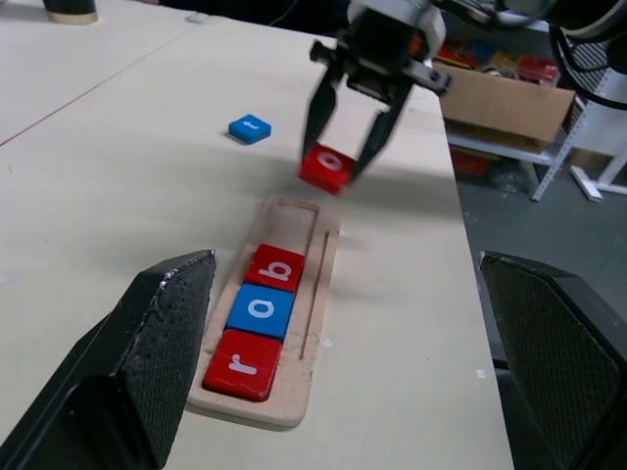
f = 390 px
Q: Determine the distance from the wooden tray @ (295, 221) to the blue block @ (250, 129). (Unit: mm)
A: 138
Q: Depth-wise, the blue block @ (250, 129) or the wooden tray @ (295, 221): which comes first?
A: wooden tray
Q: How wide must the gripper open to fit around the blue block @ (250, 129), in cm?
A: 4
